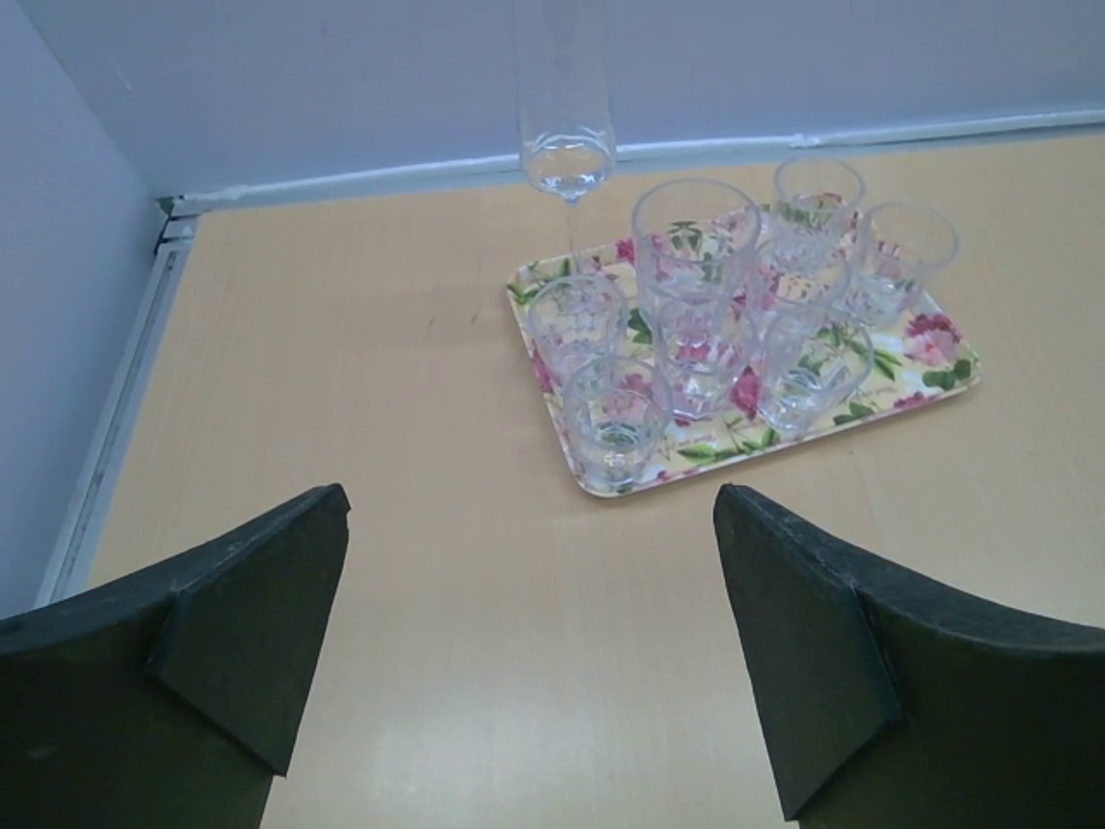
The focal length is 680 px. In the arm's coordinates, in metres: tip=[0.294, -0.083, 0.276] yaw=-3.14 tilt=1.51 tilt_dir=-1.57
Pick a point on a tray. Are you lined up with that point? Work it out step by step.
Tray: at (717, 453)
Where the gripper would land if lowered straight down: (569, 737)
Gap right in the image ≈ 0.101 m
Gap up in the image ≈ 0.172 m
Image right, in the arm's axes = (cos(yaw), sin(yaw)) = (cos(-3.14), sin(-3.14)) = (-1.000, -0.002)
Image up, in the arm's axes = (-sin(yaw), cos(yaw)) = (0.002, -1.000)
Move = gap right × image right + gap up × image up = 0.101 × (-1.000, -0.002) + 0.172 × (0.002, -1.000) = (-0.101, -0.172) m
New position = tip + move = (0.294, -0.083) + (-0.101, -0.172) = (0.193, -0.255) m
Length of the move = √((-0.101)² + (-0.172)²) = 0.199 m
Lined up (within 0.02 m)? 0.199 ≥ 0.02, so no
